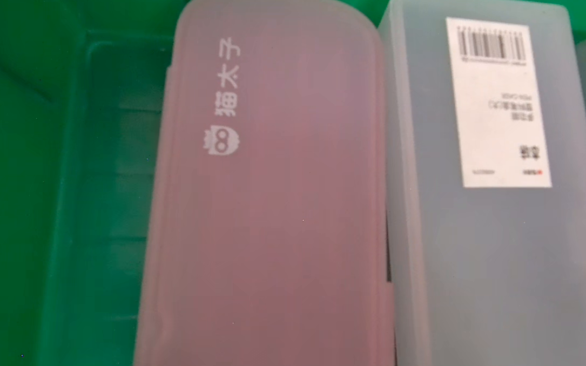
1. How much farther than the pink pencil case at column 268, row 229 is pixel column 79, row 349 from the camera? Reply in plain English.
From the viewpoint, pixel column 79, row 349 is farther than the pink pencil case at column 268, row 229 by approximately 0.032 m.
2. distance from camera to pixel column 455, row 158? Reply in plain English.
In camera coordinates, pixel column 455, row 158 has a depth of 0.115 m.
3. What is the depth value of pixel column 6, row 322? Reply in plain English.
In this image, the depth of pixel column 6, row 322 is roughly 0.131 m.
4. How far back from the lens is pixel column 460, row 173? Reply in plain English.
The depth at pixel column 460, row 173 is 0.114 m.
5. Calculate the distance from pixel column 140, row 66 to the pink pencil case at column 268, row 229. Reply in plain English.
A string stretched from pixel column 140, row 66 to the pink pencil case at column 268, row 229 would measure 0.096 m.
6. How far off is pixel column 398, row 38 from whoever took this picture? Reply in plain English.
Seen from the camera, pixel column 398, row 38 lies at a depth of 0.122 m.
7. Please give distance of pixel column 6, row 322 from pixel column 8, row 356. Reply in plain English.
Pixel column 8, row 356 lies at a distance from pixel column 6, row 322 of about 0.010 m.
